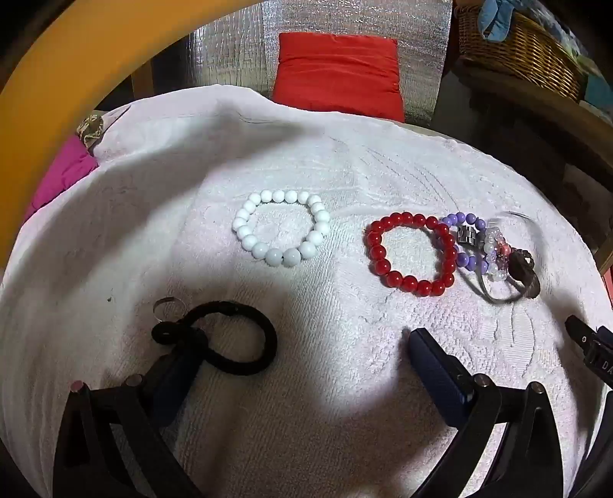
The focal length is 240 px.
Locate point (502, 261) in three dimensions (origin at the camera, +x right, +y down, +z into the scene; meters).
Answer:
(0.143, -0.001, 0.128)

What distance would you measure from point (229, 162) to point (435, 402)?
0.261 m

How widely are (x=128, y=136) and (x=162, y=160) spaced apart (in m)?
0.267

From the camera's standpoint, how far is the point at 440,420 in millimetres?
76

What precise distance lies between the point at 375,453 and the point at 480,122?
115.6cm

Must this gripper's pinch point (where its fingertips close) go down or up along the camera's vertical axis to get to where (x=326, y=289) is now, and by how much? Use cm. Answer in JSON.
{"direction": "up", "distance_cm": 2.1}

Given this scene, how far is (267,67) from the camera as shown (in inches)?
25.45

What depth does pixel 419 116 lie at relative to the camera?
720 mm

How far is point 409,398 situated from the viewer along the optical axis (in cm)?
8.5

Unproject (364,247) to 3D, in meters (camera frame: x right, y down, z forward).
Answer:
(0.036, -0.009, 0.141)

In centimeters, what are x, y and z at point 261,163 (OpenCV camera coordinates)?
(-4.6, -10.2, 22.3)

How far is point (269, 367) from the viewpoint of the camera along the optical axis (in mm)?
95

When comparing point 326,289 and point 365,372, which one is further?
point 326,289

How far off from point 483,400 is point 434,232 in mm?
119

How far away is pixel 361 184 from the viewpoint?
19.6 centimetres

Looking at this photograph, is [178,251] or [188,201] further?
[188,201]

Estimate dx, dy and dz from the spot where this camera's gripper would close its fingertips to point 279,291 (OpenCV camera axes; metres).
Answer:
(-0.013, -0.020, -0.009)

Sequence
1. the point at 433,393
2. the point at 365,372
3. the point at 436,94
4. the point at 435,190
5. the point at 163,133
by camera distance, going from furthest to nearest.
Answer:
the point at 436,94 > the point at 163,133 > the point at 435,190 > the point at 365,372 > the point at 433,393

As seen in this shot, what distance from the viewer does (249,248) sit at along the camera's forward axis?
13.7cm

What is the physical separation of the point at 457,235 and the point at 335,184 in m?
0.110

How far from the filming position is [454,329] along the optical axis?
4.19 inches

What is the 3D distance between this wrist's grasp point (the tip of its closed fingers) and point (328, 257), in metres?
0.041

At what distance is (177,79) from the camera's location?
628mm

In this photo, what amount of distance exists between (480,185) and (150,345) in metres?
0.369

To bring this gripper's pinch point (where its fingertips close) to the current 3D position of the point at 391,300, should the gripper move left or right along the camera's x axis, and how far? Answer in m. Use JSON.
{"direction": "right", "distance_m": 0.046}

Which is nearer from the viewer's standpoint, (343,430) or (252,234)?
(343,430)

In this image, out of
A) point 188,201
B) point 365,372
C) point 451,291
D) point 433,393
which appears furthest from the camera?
point 188,201
